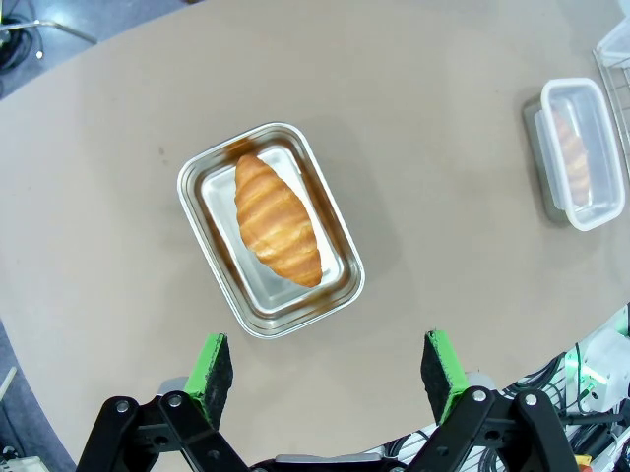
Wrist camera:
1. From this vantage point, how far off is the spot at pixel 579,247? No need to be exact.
approximately 418 mm
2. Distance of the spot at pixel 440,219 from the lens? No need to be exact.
approximately 390 mm
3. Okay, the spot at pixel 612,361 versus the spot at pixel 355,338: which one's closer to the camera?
the spot at pixel 355,338
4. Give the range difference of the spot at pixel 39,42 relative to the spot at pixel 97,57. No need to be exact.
approximately 687 mm
